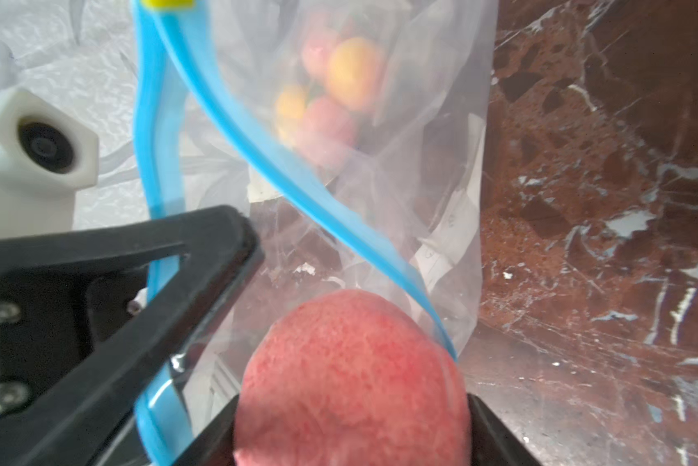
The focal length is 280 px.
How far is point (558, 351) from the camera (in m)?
0.197
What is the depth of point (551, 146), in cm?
21.1
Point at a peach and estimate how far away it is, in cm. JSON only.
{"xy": [352, 393], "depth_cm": 7.3}
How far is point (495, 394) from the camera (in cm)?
22.2
